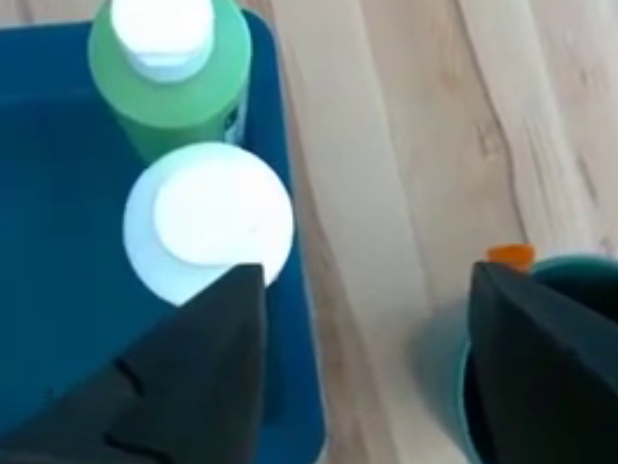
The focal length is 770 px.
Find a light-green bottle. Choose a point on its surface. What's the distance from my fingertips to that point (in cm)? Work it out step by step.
Where the fingertips would meet: pixel (387, 302), depth ≈ 10.9 cm
Light-green bottle: pixel (167, 41), depth ≈ 20.3 cm
Ahead = object depth - fingertip depth = 20.3 - 10.9 = 9.4 cm
Right of the fingertips ≈ -4.9 cm
Down from the fingertips ≈ -5.3 cm
Total distance = √(ahead² + right² + down²) = √(9.4² + (-4.9)² + (-5.3)²) = 11.9 cm
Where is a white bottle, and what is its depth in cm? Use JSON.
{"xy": [209, 214], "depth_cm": 19.6}
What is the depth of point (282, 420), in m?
0.323
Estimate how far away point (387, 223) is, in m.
0.367
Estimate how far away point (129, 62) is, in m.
0.213
